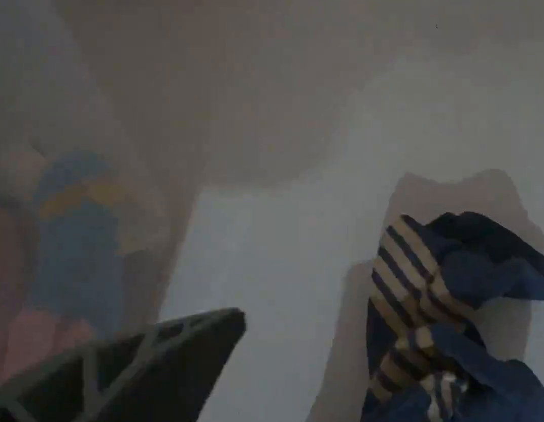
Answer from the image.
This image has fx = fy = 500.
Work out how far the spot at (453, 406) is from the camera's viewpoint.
20.9 cm.
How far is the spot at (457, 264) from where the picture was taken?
23.6 cm.
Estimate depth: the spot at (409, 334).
22.8 cm.
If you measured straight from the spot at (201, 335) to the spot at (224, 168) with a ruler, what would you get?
25.9 cm.
